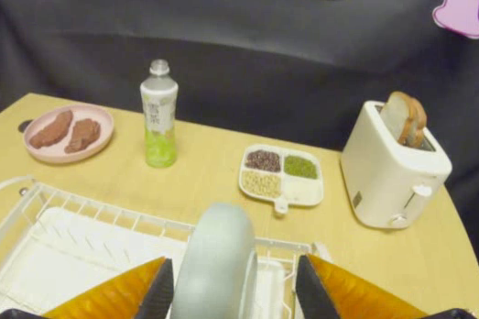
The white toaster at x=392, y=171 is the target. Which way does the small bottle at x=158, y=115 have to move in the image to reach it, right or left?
Right

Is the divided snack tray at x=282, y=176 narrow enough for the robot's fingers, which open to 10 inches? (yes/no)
Yes

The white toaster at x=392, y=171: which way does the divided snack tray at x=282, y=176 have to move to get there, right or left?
Right

